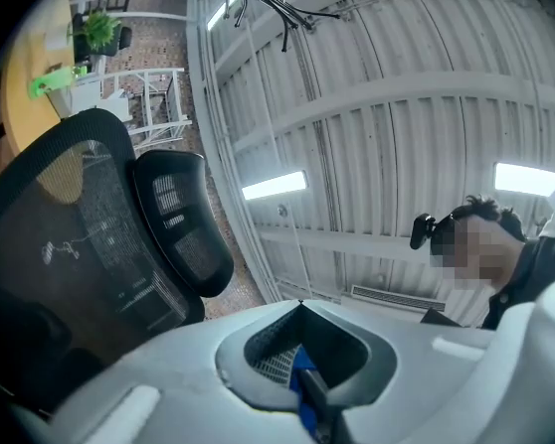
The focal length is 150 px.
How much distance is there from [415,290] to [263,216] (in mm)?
2921

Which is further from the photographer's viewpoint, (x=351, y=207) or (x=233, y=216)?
(x=233, y=216)

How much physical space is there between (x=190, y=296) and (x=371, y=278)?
2434 mm

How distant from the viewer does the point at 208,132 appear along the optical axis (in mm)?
2404

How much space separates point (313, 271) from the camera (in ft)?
9.002

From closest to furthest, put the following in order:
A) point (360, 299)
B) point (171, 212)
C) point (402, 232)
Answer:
point (171, 212), point (402, 232), point (360, 299)

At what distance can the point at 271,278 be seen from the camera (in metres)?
3.244

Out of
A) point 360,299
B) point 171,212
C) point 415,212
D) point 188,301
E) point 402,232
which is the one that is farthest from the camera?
point 360,299

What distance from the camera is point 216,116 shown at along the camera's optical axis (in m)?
2.244

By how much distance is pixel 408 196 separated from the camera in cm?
126.2

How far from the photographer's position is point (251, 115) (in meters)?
2.201

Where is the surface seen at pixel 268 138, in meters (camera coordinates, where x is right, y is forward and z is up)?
(-0.155, 1.990, 1.185)

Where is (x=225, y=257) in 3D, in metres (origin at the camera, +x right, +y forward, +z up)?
(-0.144, 0.401, -0.097)

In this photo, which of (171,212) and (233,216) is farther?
(233,216)

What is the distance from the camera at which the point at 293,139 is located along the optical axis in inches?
76.43

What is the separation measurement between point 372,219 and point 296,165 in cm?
127.3

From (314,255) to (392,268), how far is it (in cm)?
128.1

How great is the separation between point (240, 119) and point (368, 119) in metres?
2.120

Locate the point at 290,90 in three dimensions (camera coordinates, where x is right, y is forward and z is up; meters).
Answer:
(0.129, 1.639, 1.763)

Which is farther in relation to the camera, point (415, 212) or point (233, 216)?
point (233, 216)

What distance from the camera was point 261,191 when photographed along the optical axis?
1.958 metres

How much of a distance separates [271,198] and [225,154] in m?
1.118

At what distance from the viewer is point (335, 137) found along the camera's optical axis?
5.139 feet
